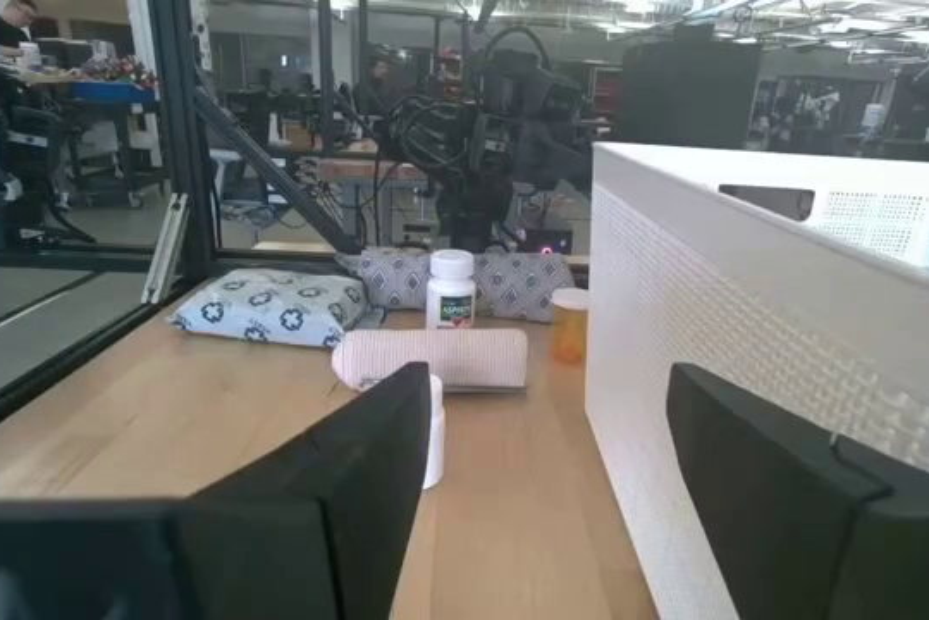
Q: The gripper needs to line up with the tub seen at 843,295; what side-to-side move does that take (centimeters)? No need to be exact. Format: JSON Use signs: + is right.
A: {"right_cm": 8}
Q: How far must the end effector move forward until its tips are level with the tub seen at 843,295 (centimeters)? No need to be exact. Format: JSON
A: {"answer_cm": 4}
